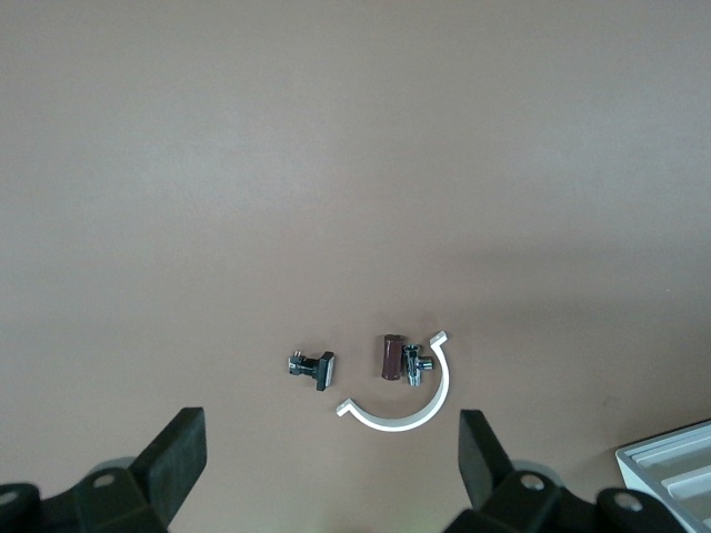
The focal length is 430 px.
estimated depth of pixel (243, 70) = 58.3 cm
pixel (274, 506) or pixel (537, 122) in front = pixel (537, 122)
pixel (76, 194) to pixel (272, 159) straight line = 29.3 cm
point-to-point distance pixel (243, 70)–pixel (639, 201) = 57.5 cm
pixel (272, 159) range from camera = 60.1 cm
